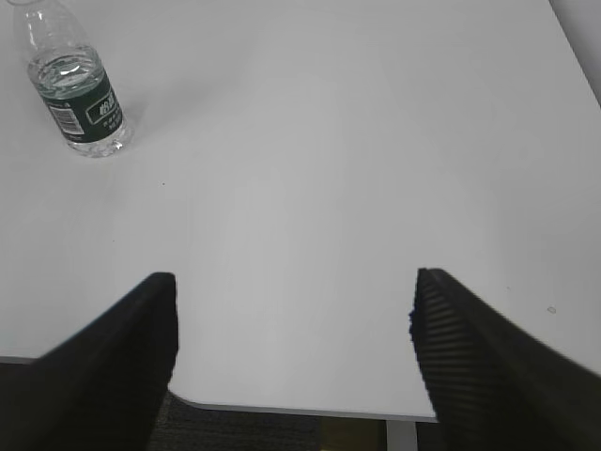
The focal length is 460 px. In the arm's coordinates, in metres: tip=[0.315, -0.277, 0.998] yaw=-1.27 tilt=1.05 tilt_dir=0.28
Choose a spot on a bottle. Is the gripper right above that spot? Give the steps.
Bottle: pixel (66, 69)
Going straight down, the gripper lands at: (281, 449)
Offset right in the image ~ -0.178 m
Offset up in the image ~ 0.266 m
Image right, in the arm's axes = (cos(yaw), sin(yaw)) = (cos(-1.27), sin(-1.27)) = (0.296, -0.955)
Image up, in the arm's axes = (-sin(yaw), cos(yaw)) = (0.955, 0.296)
Move = offset right * image right + offset up * image up = -0.178 * (0.296, -0.955) + 0.266 * (0.955, 0.296) = (0.201, 0.249) m
Goal = tip + move = (0.315, -0.277) + (0.201, 0.249) = (0.516, -0.028) m
Distance to move = sqrt(0.201**2 + 0.249**2) = 0.320 m
Lined up (within 0.02 m)? 0.320 >= 0.02, so no
